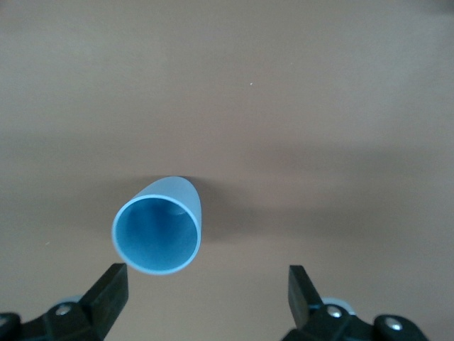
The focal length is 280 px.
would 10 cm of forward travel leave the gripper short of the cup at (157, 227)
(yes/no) yes
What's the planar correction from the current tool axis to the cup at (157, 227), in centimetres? It's 6.9 cm to the left and 2.0 cm down in the gripper's frame.
